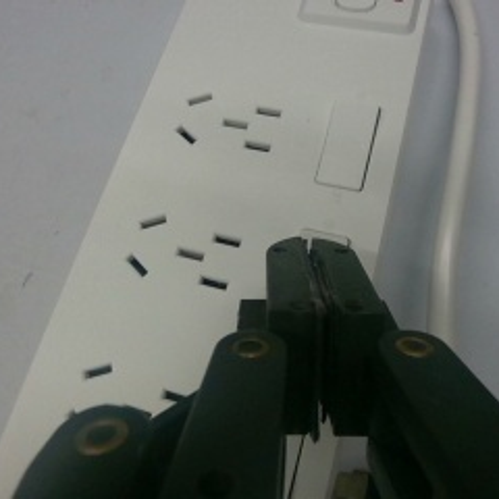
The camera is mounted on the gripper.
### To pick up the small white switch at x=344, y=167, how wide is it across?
0.014 m

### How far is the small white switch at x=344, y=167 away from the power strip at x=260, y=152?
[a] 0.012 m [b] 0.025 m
b

